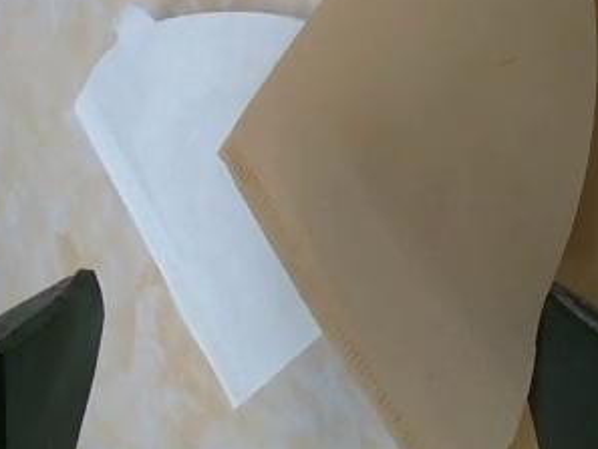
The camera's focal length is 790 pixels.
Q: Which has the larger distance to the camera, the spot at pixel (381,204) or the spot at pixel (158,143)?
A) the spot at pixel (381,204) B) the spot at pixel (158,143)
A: B
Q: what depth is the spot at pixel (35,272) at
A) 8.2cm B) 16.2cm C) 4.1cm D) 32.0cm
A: D
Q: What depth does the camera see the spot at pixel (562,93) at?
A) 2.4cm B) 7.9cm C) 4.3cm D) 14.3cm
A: D
